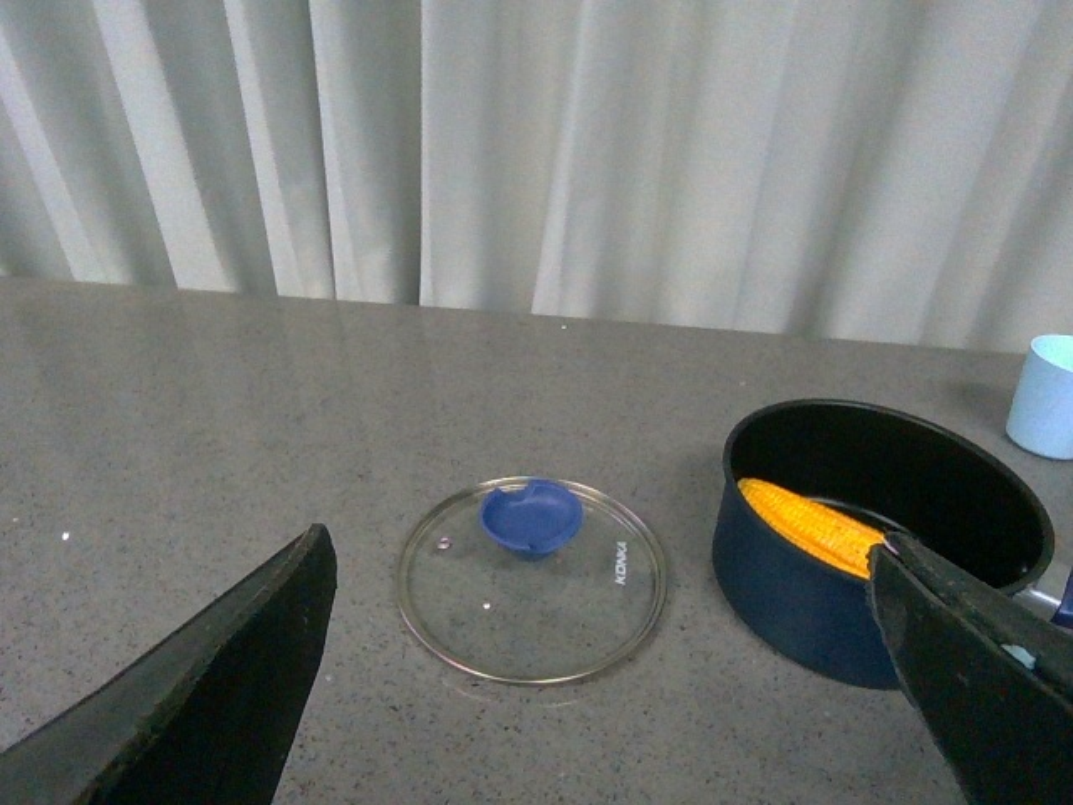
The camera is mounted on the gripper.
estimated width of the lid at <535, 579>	17.0 cm.
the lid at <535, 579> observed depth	42.3 cm.
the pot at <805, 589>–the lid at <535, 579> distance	16.1 cm.
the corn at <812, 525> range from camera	36.1 cm.
